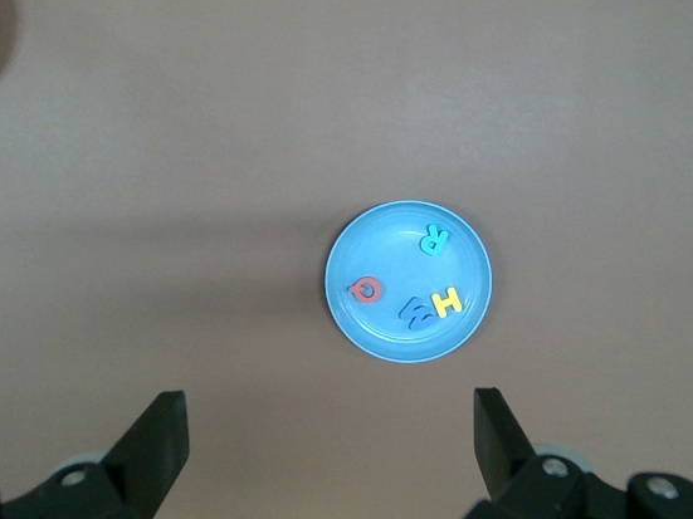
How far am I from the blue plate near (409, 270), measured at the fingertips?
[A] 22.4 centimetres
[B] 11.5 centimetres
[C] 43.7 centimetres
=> [C]
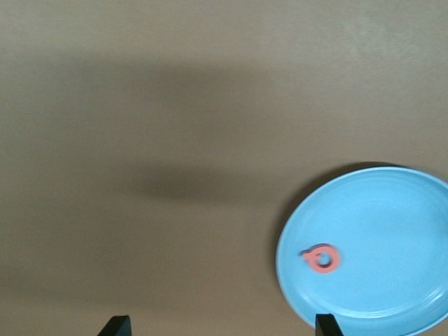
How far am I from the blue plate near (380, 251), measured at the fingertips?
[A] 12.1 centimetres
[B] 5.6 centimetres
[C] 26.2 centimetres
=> [C]
